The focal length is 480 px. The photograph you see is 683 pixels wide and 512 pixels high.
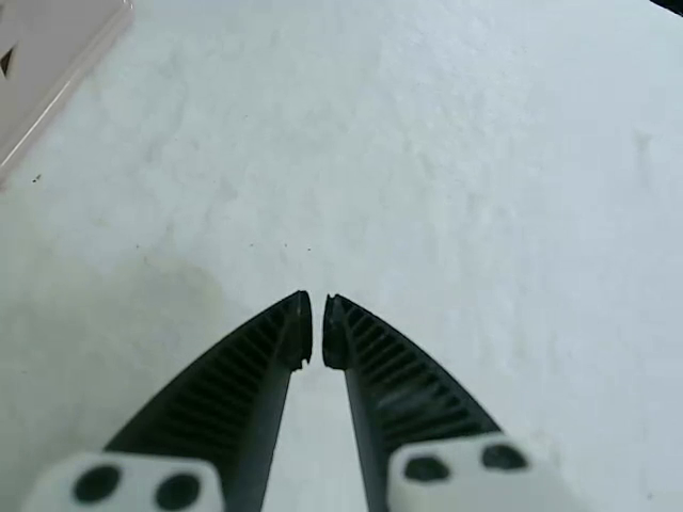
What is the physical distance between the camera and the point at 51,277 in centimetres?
17.5

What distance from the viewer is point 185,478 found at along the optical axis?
0.074 meters

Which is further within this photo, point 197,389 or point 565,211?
point 565,211

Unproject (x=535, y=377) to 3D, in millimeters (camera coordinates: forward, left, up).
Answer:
(219, -90, -58)

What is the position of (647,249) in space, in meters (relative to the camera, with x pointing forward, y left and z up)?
(0.276, -0.177, 0.000)

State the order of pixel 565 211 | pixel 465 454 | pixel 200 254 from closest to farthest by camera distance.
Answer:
1. pixel 465 454
2. pixel 200 254
3. pixel 565 211

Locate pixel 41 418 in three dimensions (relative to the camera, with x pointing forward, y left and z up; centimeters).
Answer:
(15.6, 9.4, -5.5)

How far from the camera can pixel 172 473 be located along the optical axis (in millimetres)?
75

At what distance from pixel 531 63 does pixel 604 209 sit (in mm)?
112

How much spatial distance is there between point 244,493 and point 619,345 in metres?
0.222

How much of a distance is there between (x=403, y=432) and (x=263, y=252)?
0.425ft

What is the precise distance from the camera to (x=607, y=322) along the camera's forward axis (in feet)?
0.802

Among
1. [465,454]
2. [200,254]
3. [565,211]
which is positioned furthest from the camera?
[565,211]

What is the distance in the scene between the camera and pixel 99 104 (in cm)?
21.2

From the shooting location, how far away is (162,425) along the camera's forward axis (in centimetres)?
8.8

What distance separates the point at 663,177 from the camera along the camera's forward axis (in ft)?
1.019

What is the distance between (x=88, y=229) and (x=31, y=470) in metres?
0.085

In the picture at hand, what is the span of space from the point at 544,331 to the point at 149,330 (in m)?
0.176

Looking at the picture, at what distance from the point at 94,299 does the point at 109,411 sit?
0.132 ft

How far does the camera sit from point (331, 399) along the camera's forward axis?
0.616 ft

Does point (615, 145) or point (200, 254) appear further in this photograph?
point (615, 145)

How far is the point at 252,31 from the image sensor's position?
25.9 centimetres
